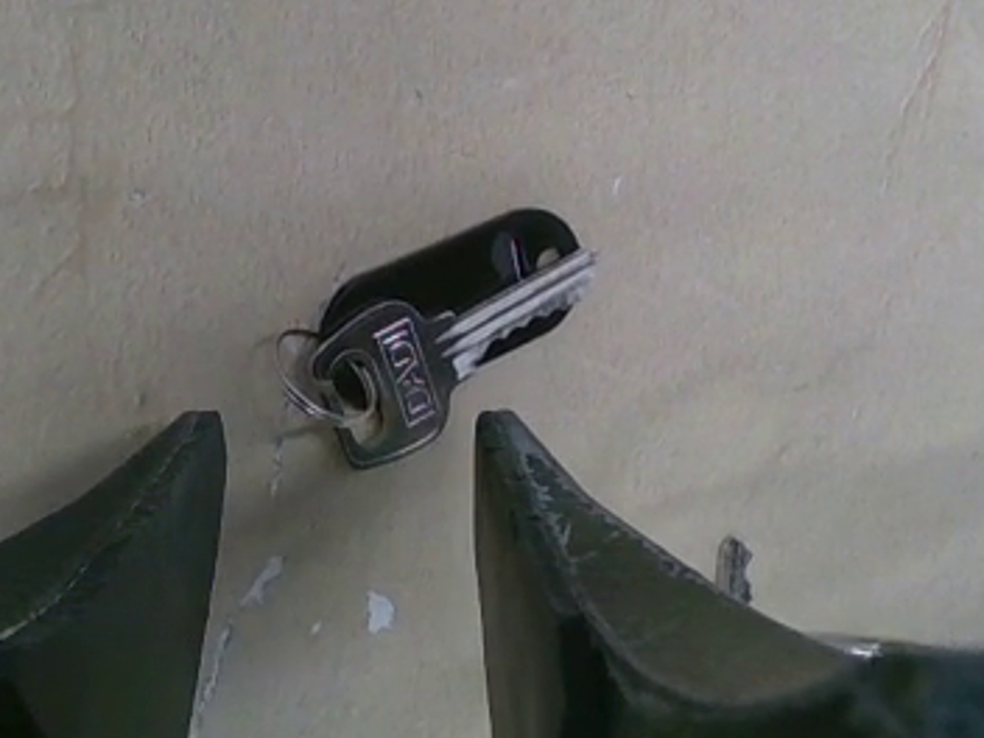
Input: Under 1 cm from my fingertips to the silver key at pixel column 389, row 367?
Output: no
